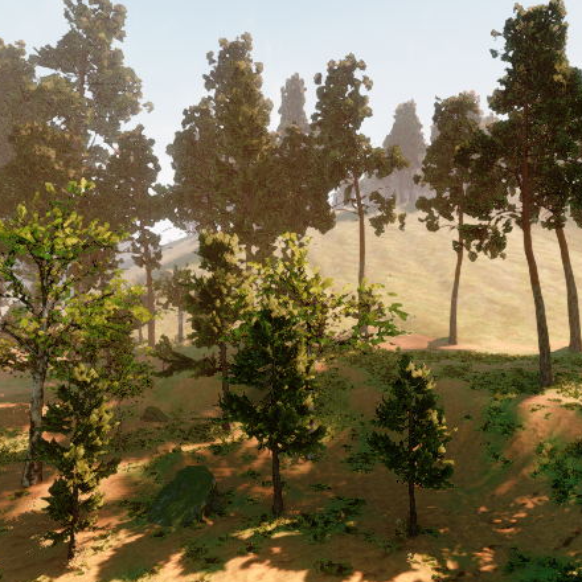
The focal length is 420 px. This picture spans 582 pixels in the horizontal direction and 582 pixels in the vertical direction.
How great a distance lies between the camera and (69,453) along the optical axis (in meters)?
16.2

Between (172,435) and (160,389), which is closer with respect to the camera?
(172,435)

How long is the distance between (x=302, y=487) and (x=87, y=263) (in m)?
47.4

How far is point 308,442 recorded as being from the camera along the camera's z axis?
1897 cm

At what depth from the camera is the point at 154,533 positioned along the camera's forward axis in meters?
17.2

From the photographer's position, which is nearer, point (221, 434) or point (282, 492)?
point (282, 492)

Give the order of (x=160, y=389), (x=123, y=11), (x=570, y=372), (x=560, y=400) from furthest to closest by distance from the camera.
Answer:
(x=123, y=11), (x=160, y=389), (x=570, y=372), (x=560, y=400)

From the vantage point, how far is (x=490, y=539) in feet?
49.7

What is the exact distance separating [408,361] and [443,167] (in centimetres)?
2884

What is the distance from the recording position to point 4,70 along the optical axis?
7152cm

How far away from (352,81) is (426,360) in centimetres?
3044

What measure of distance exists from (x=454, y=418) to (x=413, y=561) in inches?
429

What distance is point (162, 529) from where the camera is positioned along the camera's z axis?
17.5 m

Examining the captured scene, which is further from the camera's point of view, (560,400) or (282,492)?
(560,400)

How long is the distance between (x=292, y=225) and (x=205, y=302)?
65.1ft

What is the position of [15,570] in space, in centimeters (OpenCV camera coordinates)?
(-897, 909, 1537)

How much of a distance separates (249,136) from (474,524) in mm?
42721

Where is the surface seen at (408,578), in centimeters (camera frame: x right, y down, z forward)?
(361, 863, 1324)

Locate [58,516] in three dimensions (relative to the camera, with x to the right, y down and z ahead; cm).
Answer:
(-759, 737, 1523)

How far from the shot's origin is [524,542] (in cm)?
1463

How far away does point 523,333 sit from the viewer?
41986mm

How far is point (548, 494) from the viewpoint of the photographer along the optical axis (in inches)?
674

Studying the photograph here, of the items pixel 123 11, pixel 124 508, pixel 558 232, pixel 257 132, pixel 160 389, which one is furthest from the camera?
pixel 123 11
